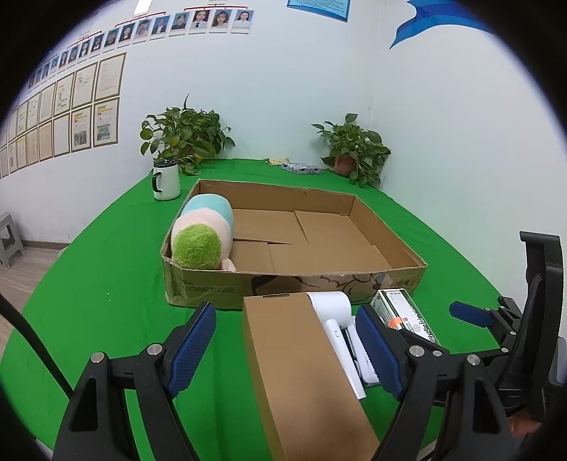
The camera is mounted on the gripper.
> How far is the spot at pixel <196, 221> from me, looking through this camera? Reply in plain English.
The spot at pixel <196, 221> has a depth from the camera of 0.271 m.
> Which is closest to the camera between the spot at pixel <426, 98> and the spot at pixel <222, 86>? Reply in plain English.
Of the spot at pixel <426, 98> and the spot at pixel <222, 86>, nearest the camera position is the spot at pixel <426, 98>.
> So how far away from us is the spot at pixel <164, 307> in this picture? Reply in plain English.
Seen from the camera, the spot at pixel <164, 307> lies at a depth of 0.275 m.
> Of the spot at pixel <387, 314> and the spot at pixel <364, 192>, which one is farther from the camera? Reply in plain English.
Of the spot at pixel <364, 192> and the spot at pixel <387, 314>, the more distant from the viewpoint is the spot at pixel <364, 192>.
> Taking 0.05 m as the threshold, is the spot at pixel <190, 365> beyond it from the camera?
yes
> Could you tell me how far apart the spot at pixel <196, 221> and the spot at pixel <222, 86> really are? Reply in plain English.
The real-world distance between the spot at pixel <196, 221> and the spot at pixel <222, 86> is approximately 1.272 m.
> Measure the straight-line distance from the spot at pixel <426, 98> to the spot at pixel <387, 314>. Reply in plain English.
In the real scene, the spot at pixel <426, 98> and the spot at pixel <387, 314> are separated by 1.067 m, point to point.
